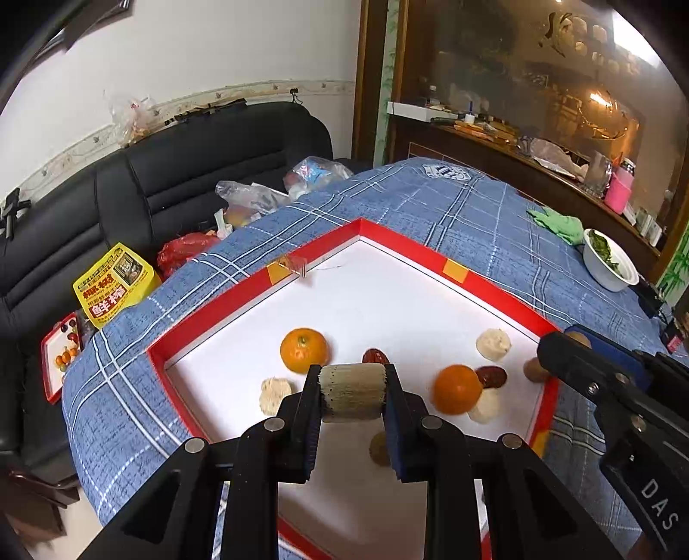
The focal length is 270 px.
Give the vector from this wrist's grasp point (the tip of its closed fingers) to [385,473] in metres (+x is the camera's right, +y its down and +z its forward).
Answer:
(0.025, 0.069, 0.010)

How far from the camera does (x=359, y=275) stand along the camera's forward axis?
0.27 meters

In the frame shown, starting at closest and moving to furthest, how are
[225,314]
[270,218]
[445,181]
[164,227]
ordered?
1. [225,314]
2. [270,218]
3. [445,181]
4. [164,227]

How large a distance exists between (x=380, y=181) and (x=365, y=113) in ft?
3.28

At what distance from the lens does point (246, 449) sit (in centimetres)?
6.6

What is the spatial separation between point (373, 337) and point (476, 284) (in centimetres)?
12.4

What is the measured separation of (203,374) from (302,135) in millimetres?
1175

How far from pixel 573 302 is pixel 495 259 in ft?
0.45

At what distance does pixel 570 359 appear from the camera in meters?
0.08

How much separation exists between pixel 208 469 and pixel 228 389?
121 mm

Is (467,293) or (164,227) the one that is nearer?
(467,293)

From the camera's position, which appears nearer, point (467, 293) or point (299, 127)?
point (467, 293)

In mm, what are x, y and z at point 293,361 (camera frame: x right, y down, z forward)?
(-34, 37, 170)

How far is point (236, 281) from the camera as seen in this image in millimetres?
243

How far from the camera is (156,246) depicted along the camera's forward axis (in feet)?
2.49

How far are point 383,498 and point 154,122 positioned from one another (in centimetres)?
133.1

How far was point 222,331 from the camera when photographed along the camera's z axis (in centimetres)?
20.5

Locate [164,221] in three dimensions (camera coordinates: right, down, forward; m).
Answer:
(-0.657, -0.306, 0.761)

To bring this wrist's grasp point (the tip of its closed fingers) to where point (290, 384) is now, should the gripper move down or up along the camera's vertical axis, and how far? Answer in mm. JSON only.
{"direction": "down", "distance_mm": 21}

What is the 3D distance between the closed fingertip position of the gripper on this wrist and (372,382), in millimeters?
30

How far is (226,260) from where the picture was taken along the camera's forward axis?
0.853ft

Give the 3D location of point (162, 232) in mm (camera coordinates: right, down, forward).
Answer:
(-660, -265, 760)

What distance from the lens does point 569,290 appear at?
0.939ft

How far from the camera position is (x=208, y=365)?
0.598 feet

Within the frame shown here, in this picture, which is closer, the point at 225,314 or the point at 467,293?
the point at 225,314

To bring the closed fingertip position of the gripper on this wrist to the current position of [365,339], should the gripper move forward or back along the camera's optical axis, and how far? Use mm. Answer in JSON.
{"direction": "forward", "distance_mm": 82}

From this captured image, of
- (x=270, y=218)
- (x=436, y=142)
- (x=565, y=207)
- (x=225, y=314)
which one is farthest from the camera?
(x=436, y=142)
